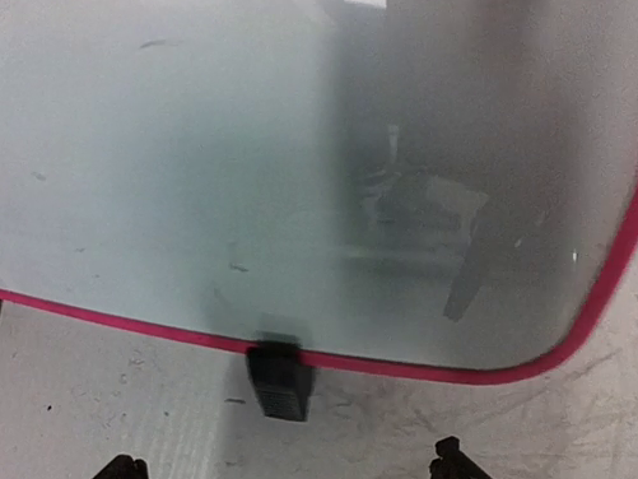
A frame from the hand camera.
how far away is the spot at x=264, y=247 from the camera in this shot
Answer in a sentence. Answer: The depth is 92 mm.
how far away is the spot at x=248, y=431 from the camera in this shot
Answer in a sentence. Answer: The depth is 142 mm.
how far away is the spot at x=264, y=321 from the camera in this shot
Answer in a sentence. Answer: The depth is 110 mm.
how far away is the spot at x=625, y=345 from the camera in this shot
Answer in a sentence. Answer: The depth is 128 mm.
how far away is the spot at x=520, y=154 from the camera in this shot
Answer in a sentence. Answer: The depth is 68 mm.
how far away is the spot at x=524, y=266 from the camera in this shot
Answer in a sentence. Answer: The depth is 83 mm.
